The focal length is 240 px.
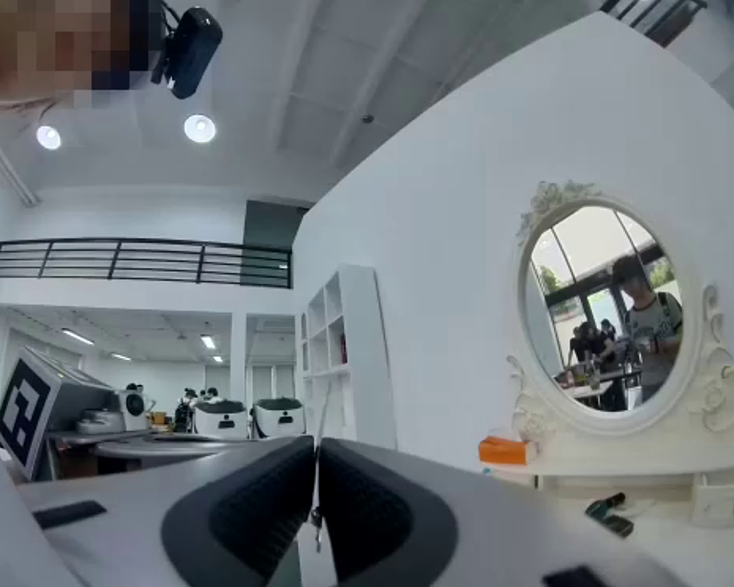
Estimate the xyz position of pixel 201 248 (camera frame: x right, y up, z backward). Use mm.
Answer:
(-2877, 849, -3545)

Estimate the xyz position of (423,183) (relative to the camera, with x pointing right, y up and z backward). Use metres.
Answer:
(0.318, 0.593, -1.255)

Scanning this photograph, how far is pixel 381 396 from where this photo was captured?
1.245 metres

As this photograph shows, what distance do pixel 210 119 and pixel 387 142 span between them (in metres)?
3.634

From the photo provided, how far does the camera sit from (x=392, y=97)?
368.4 cm

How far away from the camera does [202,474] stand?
0.165 ft

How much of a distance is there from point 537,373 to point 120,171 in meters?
6.325

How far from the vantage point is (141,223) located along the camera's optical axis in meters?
3.200

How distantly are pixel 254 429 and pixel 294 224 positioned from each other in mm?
3879

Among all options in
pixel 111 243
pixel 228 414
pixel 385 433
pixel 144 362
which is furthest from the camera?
pixel 144 362

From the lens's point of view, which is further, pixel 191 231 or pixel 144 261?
pixel 191 231

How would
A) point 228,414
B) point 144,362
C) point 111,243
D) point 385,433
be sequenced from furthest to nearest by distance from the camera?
point 144,362 → point 111,243 → point 228,414 → point 385,433

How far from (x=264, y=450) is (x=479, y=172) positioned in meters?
1.149

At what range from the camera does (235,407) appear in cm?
203.8

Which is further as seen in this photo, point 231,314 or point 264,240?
point 264,240

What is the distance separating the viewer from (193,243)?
3470 millimetres

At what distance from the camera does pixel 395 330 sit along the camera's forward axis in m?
1.341

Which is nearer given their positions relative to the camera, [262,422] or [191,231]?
[262,422]

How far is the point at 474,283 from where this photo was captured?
0.930 m

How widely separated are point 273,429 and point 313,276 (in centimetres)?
186.4

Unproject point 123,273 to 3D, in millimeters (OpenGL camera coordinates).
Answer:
(-3900, 407, -2675)

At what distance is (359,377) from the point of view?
124.2cm

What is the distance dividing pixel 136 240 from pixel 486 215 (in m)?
4.896
